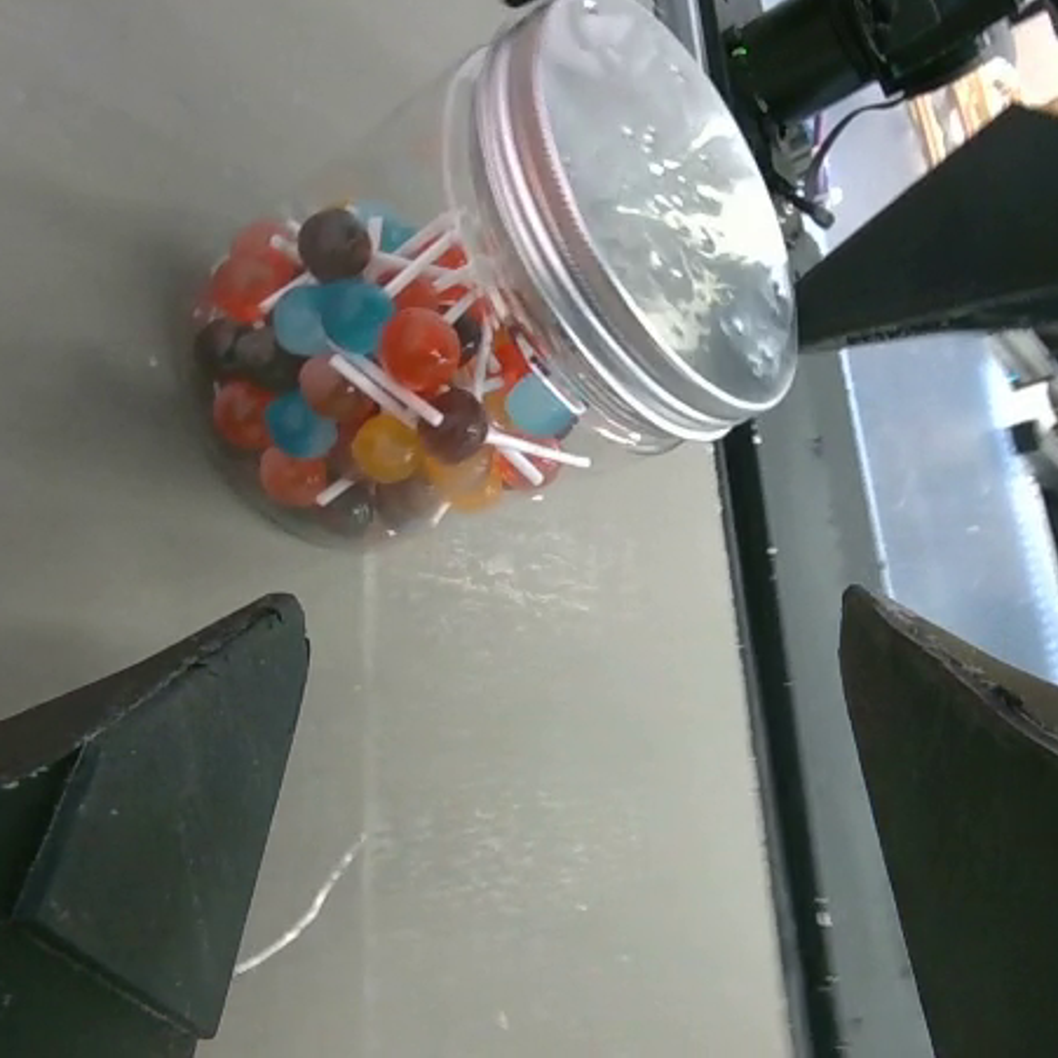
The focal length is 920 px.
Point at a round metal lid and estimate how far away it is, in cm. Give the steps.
Location: (648, 242)
Opposite edges: (535, 14), (745, 418)
Size in pixels = √((745 − 535)² + (418 − 14)²) = 455 px
Actual size ≈ 7.5 cm
Distance from the camera = focal length × actual size / size in pixels = 920 × 7.5 / 455 = 15.2 cm
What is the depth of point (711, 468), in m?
0.383
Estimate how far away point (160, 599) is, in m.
0.182
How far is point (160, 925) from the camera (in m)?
0.098
